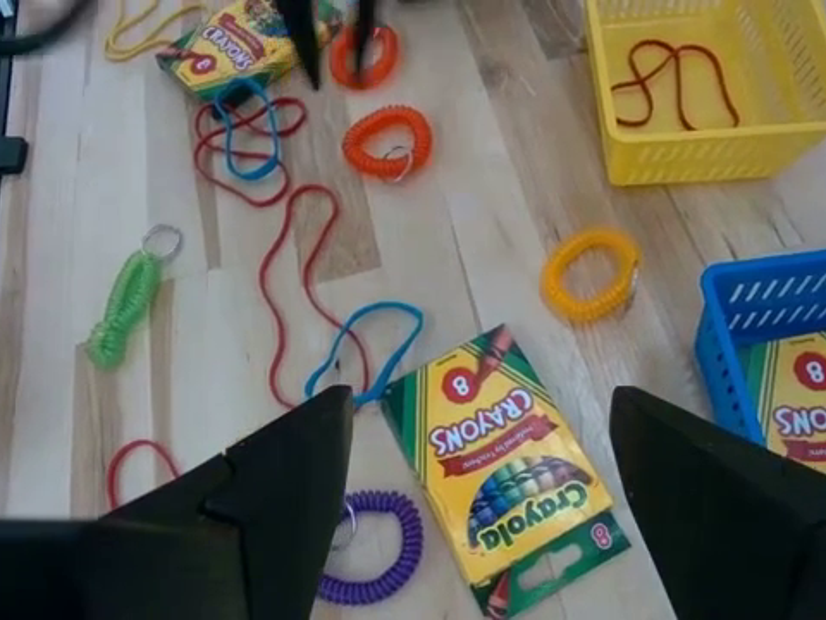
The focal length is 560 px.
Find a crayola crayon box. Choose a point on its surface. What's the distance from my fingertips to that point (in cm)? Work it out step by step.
Where the fingertips would meet: at (482, 408), depth ≈ 10.9 cm
Crayola crayon box: at (506, 465), depth ≈ 25.1 cm
Forward = object depth - fingertip depth = 25.1 - 10.9 = 14.2 cm
Right of the fingertips ≈ 2.5 cm
Down from the fingertips ≈ 5.0 cm
Straight-line distance = sqrt(forward^2 + right^2 + down^2) = sqrt(14.2^2 + 2.5^2 + 5.0^2) = 15.3 cm
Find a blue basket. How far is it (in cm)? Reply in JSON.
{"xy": [789, 319], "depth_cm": 25.7}
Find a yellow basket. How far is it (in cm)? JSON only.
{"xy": [634, 86], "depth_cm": 33.9}
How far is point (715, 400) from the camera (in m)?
0.25
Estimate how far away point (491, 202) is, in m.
0.32
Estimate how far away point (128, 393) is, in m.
0.30
